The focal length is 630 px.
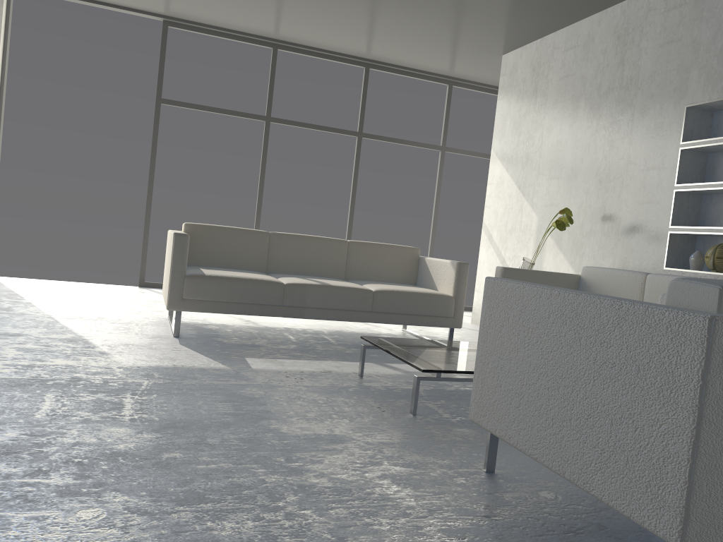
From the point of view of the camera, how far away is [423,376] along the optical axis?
2471mm

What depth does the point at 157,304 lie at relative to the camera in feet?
15.8

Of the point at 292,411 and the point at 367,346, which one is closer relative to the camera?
the point at 292,411

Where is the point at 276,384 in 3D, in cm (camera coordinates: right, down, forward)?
(-37, 49, 271)

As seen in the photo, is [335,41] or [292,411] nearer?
[292,411]

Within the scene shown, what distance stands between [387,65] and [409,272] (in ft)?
9.15

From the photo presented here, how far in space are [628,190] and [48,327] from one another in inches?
143

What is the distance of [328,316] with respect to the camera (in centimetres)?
383

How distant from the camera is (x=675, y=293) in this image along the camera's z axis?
4.32 feet

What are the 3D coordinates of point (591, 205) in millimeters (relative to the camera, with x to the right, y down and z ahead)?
(1637, -465, 4459)

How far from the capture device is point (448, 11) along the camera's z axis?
4861mm

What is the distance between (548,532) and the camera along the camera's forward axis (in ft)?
5.03

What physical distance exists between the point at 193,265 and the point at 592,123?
2.98 metres

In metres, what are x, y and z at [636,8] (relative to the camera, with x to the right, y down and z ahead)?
(1.85, -1.76, 4.20)

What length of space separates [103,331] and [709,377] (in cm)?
315

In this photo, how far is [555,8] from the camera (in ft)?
15.0

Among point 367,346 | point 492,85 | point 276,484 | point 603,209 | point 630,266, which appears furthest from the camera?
point 492,85

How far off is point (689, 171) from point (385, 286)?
6.48 feet

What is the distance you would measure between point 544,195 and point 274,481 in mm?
3908

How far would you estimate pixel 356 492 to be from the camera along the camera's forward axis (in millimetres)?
1648

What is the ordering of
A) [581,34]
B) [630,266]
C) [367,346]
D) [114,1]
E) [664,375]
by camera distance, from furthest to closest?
1. [114,1]
2. [581,34]
3. [630,266]
4. [367,346]
5. [664,375]

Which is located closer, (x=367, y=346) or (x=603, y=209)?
(x=367, y=346)

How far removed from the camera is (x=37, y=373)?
8.10 ft
